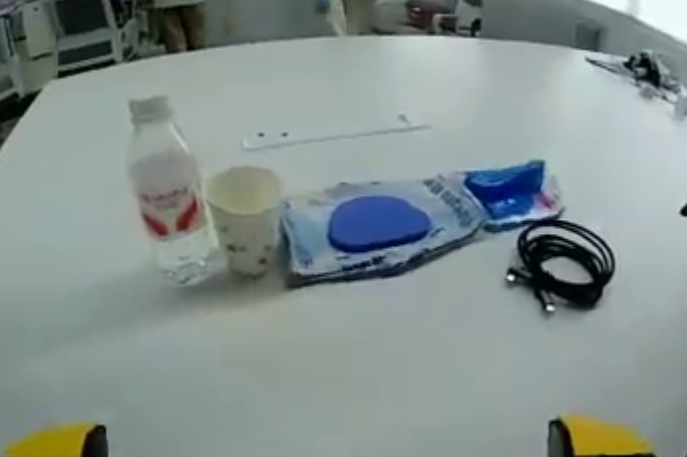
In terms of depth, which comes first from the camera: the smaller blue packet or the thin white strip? smaller blue packet
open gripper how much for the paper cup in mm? 55
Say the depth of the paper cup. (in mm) 328
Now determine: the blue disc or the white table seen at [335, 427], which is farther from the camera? blue disc
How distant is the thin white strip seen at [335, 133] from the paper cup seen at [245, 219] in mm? 322
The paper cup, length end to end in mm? 99
